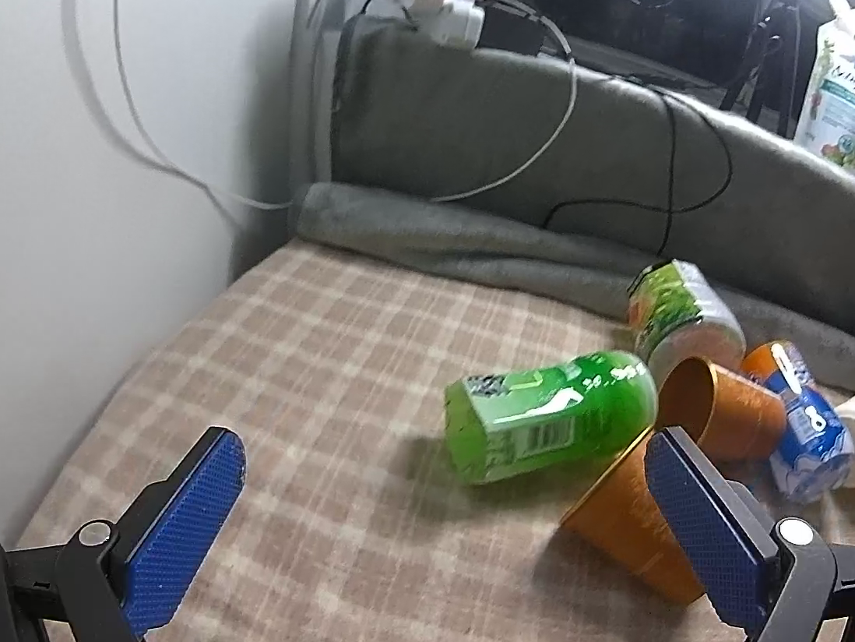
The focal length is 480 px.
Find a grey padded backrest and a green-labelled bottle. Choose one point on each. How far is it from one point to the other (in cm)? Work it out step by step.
Grey padded backrest: pixel (426, 120), depth: about 43.1 cm
Green-labelled bottle: pixel (513, 422), depth: about 23.6 cm
Offset in the image plane: about 23.3 cm
Depth offset = 43.1 - 23.6 = 19.5 cm
Total distance = sqrt(offset in the image plane^2 + depth offset^2) = sqrt(23.3^2 + 19.5^2) = 30.4 cm
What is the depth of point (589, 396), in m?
0.256
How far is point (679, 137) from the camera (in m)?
0.374
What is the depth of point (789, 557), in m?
0.055
